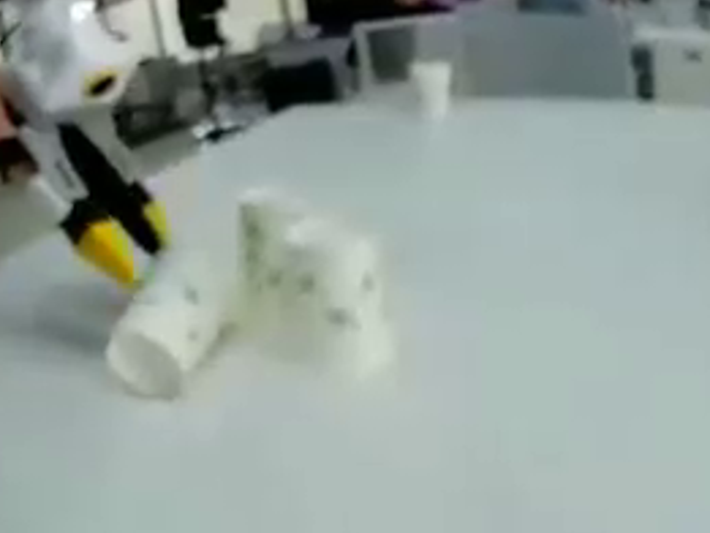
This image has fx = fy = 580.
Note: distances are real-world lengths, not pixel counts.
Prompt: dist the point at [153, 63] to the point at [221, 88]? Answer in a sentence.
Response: I get 69.6 cm.

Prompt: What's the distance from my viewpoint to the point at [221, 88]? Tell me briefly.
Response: Estimated at 497.4 cm.

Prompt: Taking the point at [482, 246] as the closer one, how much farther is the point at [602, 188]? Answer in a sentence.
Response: It's 9.5 cm deeper.

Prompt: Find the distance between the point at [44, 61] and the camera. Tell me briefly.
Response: Approximately 31.8 cm.

